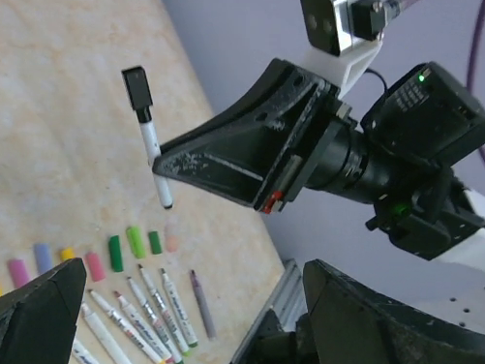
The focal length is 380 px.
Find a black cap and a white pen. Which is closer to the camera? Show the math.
Black cap: pixel (135, 76), depth: about 22.1 cm
White pen: pixel (87, 360), depth: about 36.5 cm
Comparison: 22.1 < 36.5
Closer to the camera: black cap
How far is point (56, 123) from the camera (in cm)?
44.2
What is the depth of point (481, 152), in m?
0.66
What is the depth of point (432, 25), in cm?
64.4
